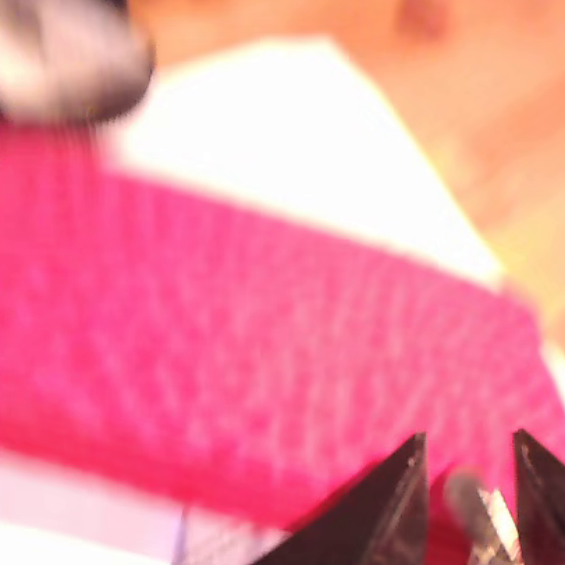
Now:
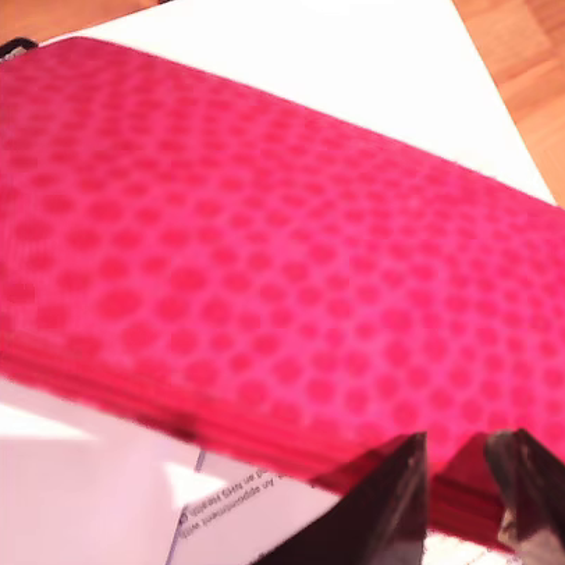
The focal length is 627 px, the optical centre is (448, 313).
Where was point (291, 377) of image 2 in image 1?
moved
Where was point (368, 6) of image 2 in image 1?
[312, 144]
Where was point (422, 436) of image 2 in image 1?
on the gripper
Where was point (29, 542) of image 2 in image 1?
out of view
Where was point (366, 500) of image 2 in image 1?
on the gripper
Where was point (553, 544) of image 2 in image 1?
on the gripper
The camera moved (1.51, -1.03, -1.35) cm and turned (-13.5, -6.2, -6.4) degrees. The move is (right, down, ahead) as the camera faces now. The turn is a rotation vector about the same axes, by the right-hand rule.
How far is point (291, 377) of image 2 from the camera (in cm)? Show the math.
Match in image 1: it moved, so can't triangulate
Depth by eye ≈ 13.6 cm
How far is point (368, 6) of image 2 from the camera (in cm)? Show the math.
Match in image 1: (312, 144)
Lens distortion: small
Without the rotation = (312, 144) rotated by (13.5, 6.2, 6.4) degrees = (402, -36)
Shift in y = -36 - 6 = -42 px
Pixels from centre = -36 - 313 = -349 px
Depth = (focal length * move down - pixels from centre * move ahead) / shift = (627 * (-1.03) - (-349) * (-1.35)) / (-42) = (-645.81 - 471.15) / (-42) = -1116.96 / (-42) = 26.6 cm
